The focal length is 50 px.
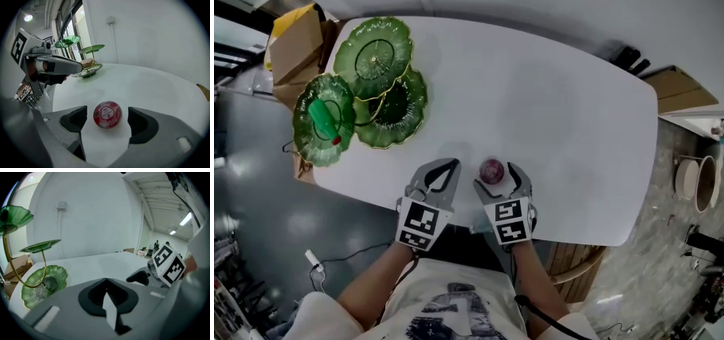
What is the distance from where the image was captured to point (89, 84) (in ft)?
0.868

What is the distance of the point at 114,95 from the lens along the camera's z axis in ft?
0.562

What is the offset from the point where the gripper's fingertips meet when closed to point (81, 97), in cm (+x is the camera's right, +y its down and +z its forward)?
(-9.6, 1.0, 8.6)

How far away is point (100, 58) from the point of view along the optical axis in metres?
0.680

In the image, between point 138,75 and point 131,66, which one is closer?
point 138,75

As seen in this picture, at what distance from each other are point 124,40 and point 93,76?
1.530 ft

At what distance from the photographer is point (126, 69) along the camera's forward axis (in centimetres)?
32.8

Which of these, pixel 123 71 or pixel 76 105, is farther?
pixel 123 71

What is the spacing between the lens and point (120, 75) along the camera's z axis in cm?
27.4

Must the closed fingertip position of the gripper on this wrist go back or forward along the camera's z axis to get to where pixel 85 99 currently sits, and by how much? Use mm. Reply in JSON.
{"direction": "forward", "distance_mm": 72}

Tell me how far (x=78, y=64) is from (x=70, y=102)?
0.565 feet

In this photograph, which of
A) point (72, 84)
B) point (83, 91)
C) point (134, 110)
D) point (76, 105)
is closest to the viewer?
point (134, 110)

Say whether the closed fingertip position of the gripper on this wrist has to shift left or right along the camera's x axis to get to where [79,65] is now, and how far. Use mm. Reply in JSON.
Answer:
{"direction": "left", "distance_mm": 54}

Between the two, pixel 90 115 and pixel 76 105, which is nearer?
pixel 90 115

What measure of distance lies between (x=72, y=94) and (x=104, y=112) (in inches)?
7.99

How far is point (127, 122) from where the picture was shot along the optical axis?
3.78 inches

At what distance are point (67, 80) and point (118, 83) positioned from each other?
1.444 ft

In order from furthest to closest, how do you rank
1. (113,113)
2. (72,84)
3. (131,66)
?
(131,66) > (72,84) > (113,113)

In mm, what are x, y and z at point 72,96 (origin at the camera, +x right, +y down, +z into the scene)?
(-154, 67, 203)

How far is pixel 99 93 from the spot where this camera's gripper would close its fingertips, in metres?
0.090

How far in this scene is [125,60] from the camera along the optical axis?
19.55 inches

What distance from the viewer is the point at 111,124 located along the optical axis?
77 millimetres

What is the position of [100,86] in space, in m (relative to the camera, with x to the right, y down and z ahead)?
(-0.025, 0.016, 0.232)

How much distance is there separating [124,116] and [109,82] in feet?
0.546

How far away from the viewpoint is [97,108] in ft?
0.353

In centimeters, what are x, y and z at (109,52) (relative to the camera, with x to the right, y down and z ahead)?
(5.2, -37.4, 55.2)

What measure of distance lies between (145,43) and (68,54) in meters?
3.152
